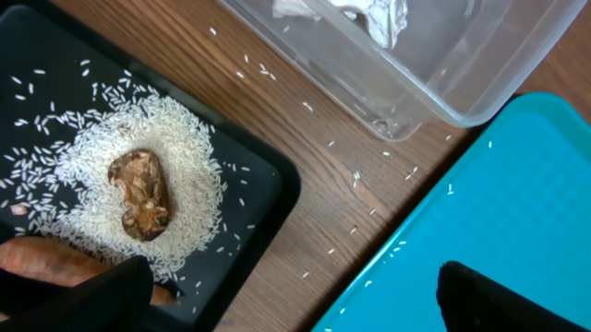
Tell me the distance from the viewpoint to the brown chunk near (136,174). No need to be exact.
223 millimetres
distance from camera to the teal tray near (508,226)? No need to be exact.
282 millimetres
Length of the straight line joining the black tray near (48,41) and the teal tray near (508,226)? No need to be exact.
423 millimetres
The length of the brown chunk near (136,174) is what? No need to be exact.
67 millimetres
